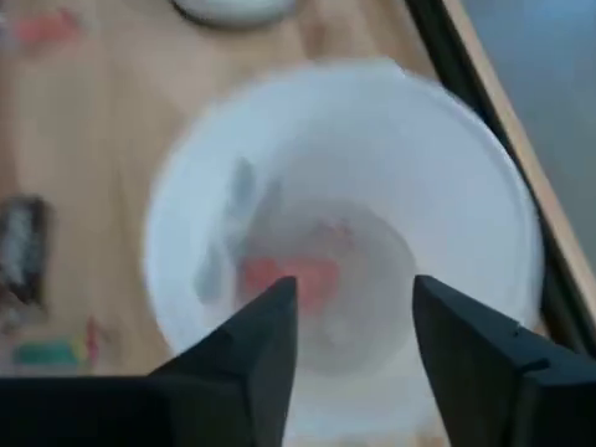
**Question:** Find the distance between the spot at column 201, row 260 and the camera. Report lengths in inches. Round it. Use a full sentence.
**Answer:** Relative to the camera, the spot at column 201, row 260 sits at a depth of 7 in.

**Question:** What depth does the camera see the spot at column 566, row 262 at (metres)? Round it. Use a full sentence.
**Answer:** The z-distance from the camera to the spot at column 566, row 262 is 0.24 m.

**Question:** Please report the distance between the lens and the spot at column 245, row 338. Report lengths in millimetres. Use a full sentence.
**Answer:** From the lens, the spot at column 245, row 338 is about 71 mm away.

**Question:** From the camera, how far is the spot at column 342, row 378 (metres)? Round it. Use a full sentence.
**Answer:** The depth of the spot at column 342, row 378 is 0.24 m.

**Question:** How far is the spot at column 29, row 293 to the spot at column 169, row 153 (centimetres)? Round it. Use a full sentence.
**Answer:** The distance of the spot at column 29, row 293 from the spot at column 169, row 153 is about 13 cm.

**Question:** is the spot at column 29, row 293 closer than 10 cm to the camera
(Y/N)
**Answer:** N

